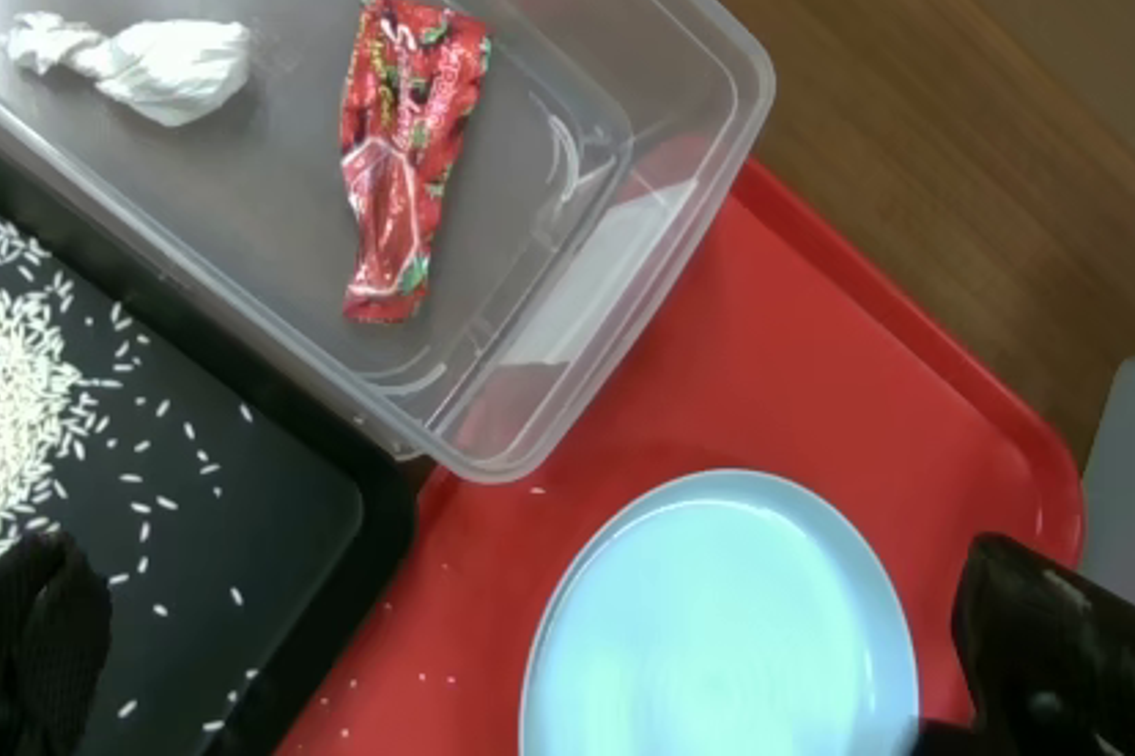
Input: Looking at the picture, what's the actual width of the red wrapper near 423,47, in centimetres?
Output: 4.2
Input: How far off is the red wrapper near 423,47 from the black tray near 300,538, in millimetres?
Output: 196
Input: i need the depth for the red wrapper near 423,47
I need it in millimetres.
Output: 363
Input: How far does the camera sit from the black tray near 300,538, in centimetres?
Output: 31.9
